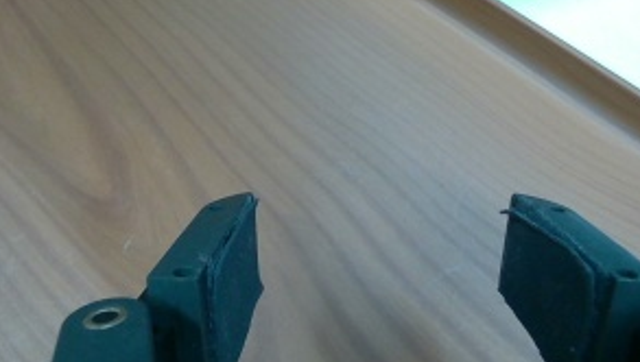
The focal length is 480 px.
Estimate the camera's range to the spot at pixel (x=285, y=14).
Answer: 18.9 cm
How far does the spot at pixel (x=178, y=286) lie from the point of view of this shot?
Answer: 6.9 cm
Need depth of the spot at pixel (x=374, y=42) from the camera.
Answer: 18.0 cm
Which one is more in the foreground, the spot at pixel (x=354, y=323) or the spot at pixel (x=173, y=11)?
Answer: The spot at pixel (x=354, y=323)
